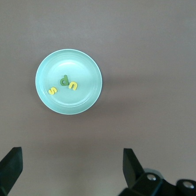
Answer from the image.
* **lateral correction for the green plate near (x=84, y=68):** Right
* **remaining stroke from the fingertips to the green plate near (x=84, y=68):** 15 inches
